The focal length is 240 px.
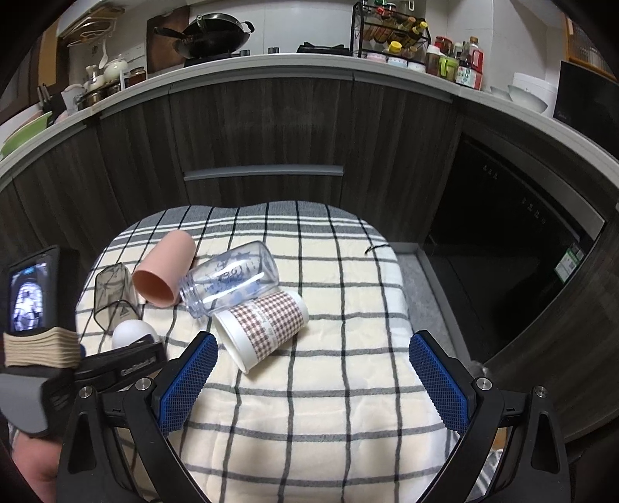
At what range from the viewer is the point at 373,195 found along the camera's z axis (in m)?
0.85

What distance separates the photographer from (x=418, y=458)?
0.17 m

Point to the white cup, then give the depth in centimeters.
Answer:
(133, 332), 19.7 centimeters

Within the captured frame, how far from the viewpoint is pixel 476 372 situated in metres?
0.47

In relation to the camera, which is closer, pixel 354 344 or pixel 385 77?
pixel 354 344

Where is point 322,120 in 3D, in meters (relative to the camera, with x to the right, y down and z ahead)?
(0.027, -0.456, 0.642)

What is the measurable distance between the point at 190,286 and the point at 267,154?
0.61 meters

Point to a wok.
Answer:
[212, 37]

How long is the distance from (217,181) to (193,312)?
650 millimetres

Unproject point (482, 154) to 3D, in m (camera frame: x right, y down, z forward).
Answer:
(0.513, -0.340, 0.532)

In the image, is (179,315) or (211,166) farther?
(211,166)

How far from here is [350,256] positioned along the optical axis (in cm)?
37.8

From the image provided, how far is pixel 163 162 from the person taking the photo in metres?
0.68

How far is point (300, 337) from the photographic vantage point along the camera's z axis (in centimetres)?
27.6

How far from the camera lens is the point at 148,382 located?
65 mm

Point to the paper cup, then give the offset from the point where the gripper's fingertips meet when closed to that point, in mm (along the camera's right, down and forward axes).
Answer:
(267, 329), offset (-47, 25, 95)

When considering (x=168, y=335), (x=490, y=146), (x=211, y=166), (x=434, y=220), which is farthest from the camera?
(x=434, y=220)

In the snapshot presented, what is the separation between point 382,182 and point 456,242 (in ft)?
1.14

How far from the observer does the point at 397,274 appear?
14.03 inches

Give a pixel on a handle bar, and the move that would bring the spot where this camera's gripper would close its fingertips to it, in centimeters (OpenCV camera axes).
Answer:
(263, 171), offset (-17.4, -36.0, 62.2)

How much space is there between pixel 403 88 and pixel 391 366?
75.7cm
